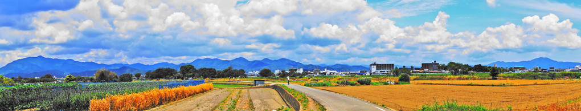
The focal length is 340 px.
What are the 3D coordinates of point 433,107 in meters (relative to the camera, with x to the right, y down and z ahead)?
(6.83, 2.49, 16.44)

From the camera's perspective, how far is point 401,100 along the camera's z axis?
87.1 ft

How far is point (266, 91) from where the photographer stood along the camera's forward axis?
49.6 m

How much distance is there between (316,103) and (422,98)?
11026mm

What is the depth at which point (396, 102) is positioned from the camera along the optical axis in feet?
81.8

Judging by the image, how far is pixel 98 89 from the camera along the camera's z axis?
26781 millimetres

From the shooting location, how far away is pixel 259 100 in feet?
111

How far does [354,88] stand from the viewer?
1903 inches

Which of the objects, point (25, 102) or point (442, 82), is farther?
point (442, 82)

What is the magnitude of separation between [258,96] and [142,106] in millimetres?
16741

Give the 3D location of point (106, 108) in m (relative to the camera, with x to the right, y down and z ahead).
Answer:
(-10.45, 3.03, 19.59)

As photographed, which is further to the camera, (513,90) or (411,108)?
(513,90)

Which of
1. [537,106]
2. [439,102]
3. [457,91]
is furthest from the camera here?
[457,91]

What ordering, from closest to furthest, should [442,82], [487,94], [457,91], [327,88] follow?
[487,94], [457,91], [327,88], [442,82]

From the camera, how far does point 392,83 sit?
62.4m

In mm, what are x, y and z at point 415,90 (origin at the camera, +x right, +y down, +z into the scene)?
(14831, 4088, 40875)

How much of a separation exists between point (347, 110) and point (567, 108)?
9.88m

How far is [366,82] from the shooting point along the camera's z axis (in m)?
60.2

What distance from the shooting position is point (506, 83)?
50.3 m

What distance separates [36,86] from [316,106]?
719 inches

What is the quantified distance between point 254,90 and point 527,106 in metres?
38.4

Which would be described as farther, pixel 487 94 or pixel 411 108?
pixel 487 94

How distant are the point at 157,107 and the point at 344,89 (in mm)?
25681
